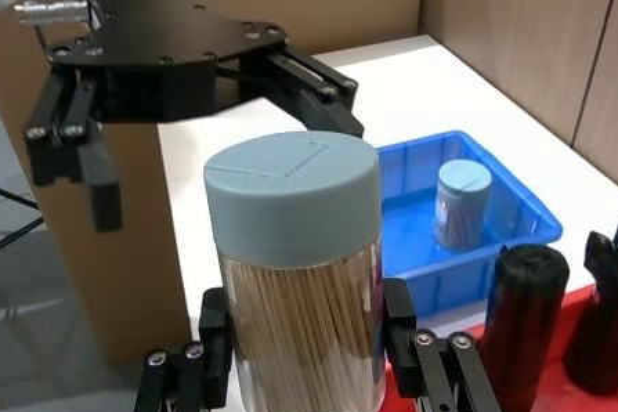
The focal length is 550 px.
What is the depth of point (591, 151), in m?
0.662
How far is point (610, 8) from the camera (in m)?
0.591
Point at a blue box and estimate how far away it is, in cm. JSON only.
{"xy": [444, 278], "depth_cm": 46.8}
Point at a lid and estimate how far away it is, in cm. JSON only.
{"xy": [293, 202], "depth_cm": 12.9}
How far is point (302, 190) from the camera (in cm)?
12.9
